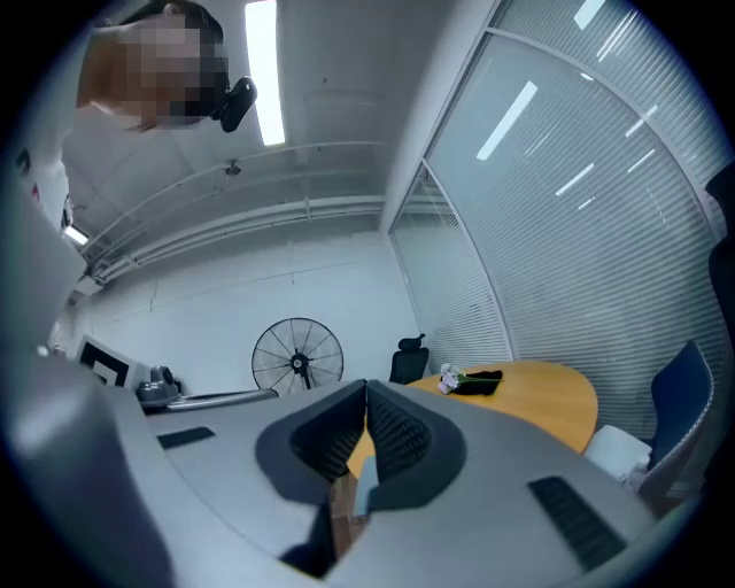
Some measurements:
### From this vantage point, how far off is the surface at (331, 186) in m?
2.43 m, roughly.

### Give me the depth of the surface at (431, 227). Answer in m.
It's about 1.46 m away.

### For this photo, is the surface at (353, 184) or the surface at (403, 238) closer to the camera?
That would be the surface at (403, 238).

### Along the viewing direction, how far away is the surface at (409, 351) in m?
Close to 1.67 m.

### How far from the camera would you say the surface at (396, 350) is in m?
Somewhere near 2.04 m.

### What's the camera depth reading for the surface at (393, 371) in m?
The camera is 1.74 m from the surface at (393, 371).

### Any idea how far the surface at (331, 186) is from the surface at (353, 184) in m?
Estimated: 0.36 m.

